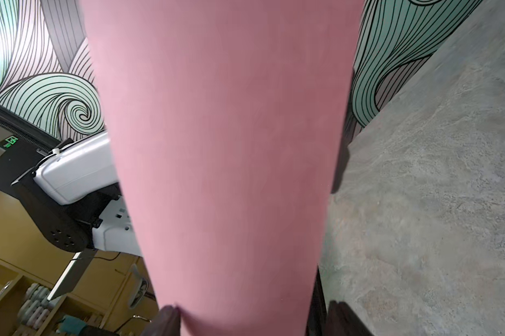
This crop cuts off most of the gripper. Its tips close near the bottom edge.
**What is the two-direction offset between the gripper axis and the pink paper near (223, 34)? Answer in a sentence.**
0.2 inches to the left and 3.3 inches up should do it.

**Give me the range from the camera to the pink paper. Tell me briefly.**
Close to 2.2 inches.

